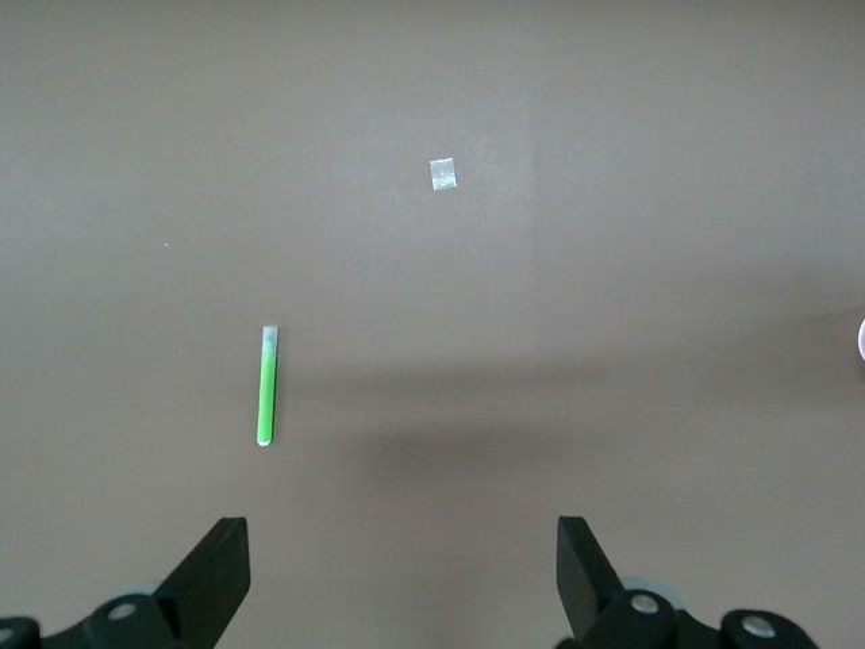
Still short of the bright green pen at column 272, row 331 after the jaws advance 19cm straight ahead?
yes
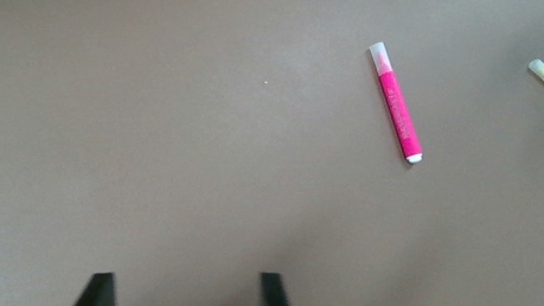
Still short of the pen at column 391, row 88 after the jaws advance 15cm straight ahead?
yes
